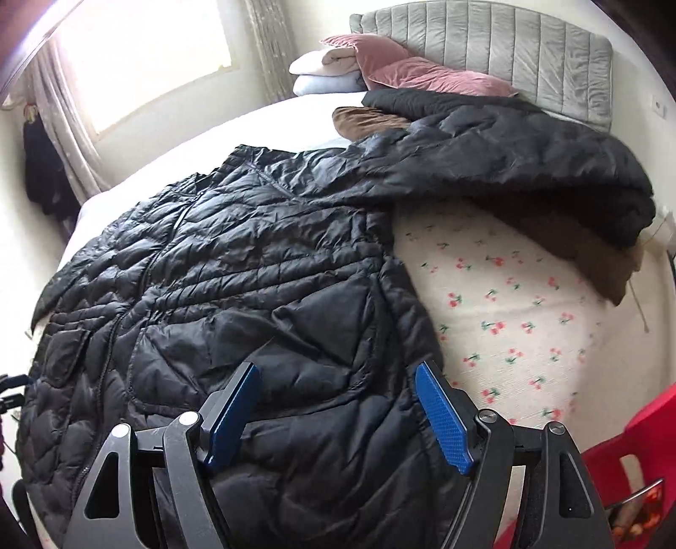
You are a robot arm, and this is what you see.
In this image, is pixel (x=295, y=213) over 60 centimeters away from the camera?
no

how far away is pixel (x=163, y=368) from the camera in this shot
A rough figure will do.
14 centimeters

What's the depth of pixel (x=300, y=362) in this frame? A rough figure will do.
14 centimeters

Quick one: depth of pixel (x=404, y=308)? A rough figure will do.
16 centimeters

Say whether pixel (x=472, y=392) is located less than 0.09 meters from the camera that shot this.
no

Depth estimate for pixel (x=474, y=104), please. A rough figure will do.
29 centimeters

